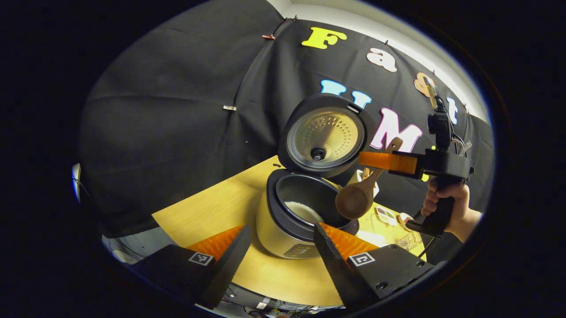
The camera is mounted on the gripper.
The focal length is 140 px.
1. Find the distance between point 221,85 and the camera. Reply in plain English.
Point 221,85 lies at roughly 65.7 centimetres from the camera.
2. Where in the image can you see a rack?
This photo doesn't show any rack.
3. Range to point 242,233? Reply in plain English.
Point 242,233 is at a depth of 11.4 centimetres.
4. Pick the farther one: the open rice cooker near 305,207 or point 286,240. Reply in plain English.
Measured from the camera, the farther of the open rice cooker near 305,207 and point 286,240 is the open rice cooker near 305,207.
